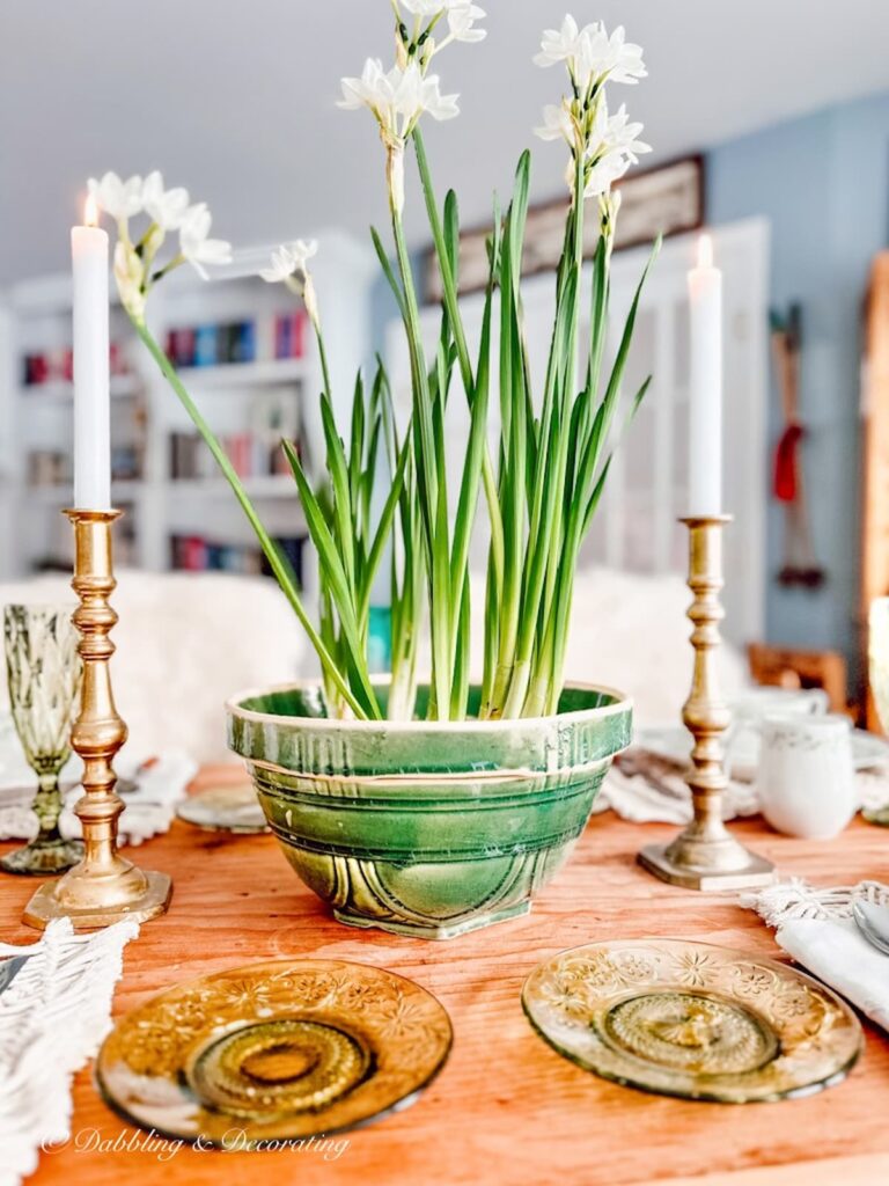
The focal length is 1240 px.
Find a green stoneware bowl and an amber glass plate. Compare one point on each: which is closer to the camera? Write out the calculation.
Green stoneware bowl: pixel (427, 802), depth ≈ 71.0 cm
Amber glass plate: pixel (274, 1052), depth ≈ 60.8 cm
Compare the depths: 60.8 < 71.0
Answer: amber glass plate
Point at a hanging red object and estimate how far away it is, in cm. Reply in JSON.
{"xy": [787, 463], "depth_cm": 304.1}
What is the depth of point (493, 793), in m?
0.715
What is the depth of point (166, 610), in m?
1.889
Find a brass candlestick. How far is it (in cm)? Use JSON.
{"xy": [96, 748], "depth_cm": 79.3}
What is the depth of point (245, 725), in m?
0.748
